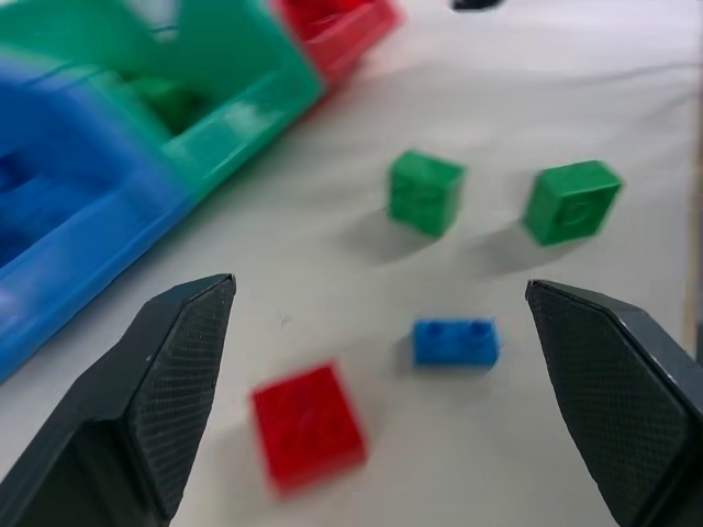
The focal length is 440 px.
At what distance from the camera does pixel (281, 317) appear? Give it in mm. Just the number. 186
Say the depth of pixel (84, 390). Give it in mm. Just the number. 60
Order pixel (597, 227) and pixel (612, 480) by distance to the camera: which is closest? pixel (612, 480)
What's farther from the viewpoint: pixel (682, 356) or pixel (388, 416)? pixel (388, 416)
How far back from the lens is pixel (45, 333)? Give it in mm. Just the number. 161
